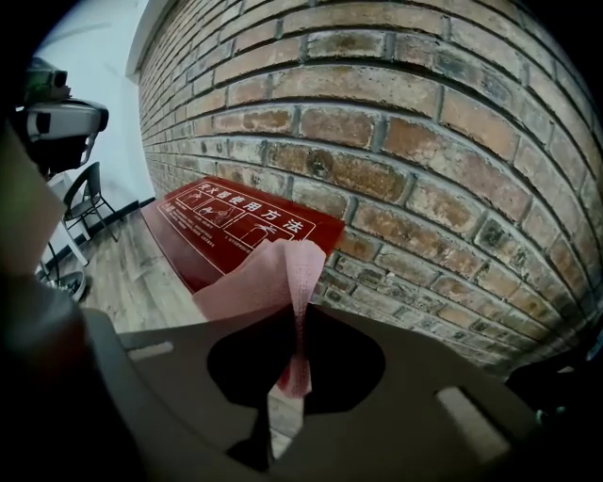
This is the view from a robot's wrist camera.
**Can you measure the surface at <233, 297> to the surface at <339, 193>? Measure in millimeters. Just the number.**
196

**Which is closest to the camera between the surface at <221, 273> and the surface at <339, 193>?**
surface at <221, 273>

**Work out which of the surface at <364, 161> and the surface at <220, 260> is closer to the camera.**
surface at <220, 260>

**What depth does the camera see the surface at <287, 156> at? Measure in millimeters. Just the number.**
221

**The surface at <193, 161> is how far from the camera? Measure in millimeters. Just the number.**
382

